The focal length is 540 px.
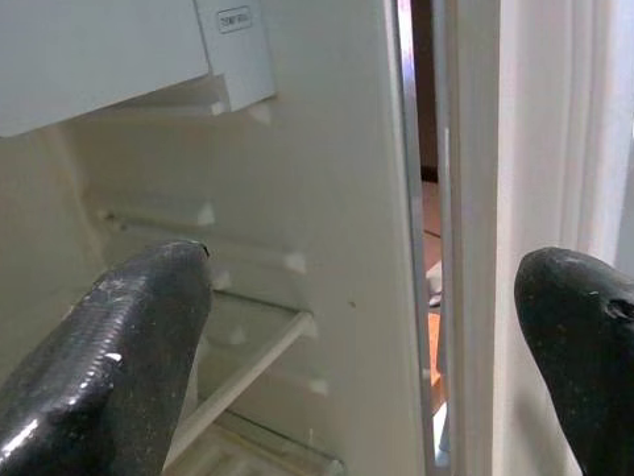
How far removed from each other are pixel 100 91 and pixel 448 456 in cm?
35.4

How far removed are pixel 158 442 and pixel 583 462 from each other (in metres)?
0.063

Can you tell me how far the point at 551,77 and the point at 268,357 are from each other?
258 mm

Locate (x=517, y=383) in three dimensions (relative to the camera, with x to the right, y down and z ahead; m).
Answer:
(0.119, 0.086, 0.314)

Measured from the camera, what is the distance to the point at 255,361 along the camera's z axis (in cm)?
37.2

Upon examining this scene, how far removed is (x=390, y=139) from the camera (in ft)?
0.997

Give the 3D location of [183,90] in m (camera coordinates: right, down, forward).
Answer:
(-0.075, -0.083, 0.301)

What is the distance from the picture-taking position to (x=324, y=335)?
1.353 feet

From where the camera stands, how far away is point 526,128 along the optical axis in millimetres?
236

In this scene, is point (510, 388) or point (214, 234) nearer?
point (510, 388)

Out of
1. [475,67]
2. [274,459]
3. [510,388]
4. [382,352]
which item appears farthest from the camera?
[274,459]

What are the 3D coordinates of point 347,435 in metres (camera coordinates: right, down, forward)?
(0.026, 0.171, 0.460)

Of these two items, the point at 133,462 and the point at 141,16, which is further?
the point at 141,16

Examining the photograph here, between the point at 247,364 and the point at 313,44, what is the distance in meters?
0.215

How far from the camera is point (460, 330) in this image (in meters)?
0.338

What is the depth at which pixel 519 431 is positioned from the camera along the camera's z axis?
32.5cm

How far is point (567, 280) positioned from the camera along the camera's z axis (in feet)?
0.273

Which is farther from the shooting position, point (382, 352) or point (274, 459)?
point (274, 459)

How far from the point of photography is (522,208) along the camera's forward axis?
0.840 ft

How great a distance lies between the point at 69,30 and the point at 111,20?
2.1 cm

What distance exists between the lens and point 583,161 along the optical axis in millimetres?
208

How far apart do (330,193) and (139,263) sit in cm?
26.7

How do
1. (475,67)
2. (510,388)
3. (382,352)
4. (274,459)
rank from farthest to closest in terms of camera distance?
(274,459) → (382,352) → (510,388) → (475,67)
